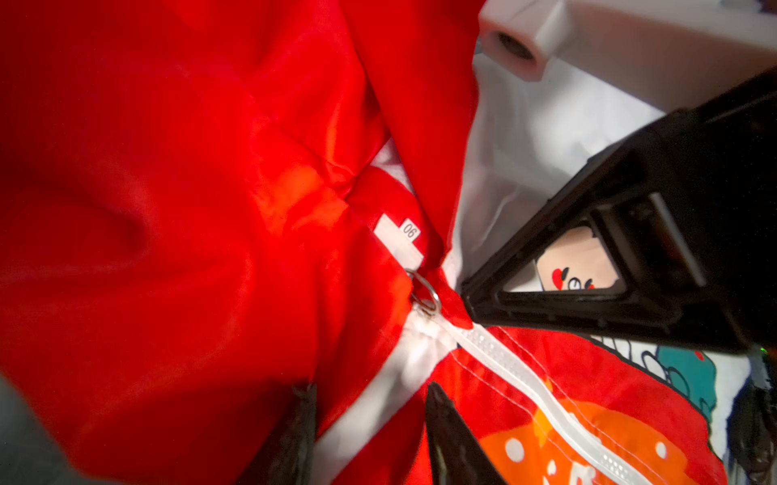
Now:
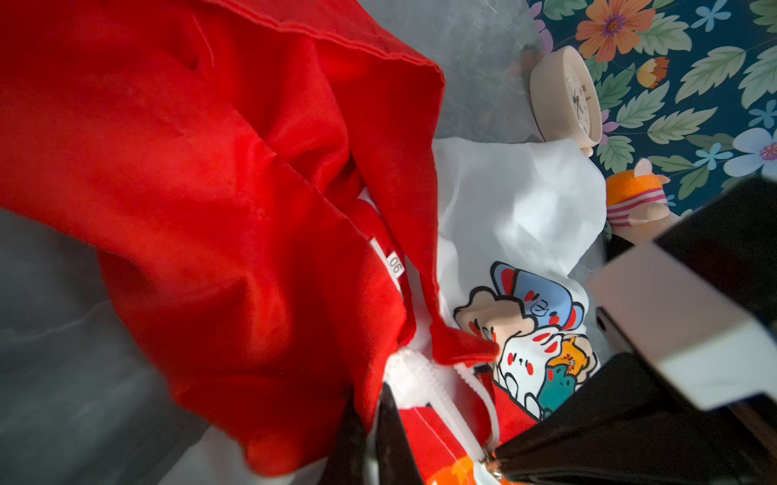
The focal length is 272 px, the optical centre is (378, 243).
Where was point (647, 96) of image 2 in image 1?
out of view
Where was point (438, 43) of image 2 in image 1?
out of view
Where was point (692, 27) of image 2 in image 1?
out of view
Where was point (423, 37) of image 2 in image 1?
out of view
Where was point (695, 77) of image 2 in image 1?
out of view
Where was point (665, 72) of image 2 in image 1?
out of view
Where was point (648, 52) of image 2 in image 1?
out of view
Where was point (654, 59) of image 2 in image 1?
out of view
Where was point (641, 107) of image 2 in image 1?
out of view
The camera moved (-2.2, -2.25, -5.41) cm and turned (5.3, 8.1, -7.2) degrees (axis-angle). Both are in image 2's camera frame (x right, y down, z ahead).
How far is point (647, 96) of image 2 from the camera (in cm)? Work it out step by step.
Match in image 1: out of view, so can't triangulate
Depth ≈ 41.7 cm
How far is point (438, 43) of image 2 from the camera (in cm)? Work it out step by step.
Match in image 1: out of view, so can't triangulate
Depth ≈ 24.5 cm
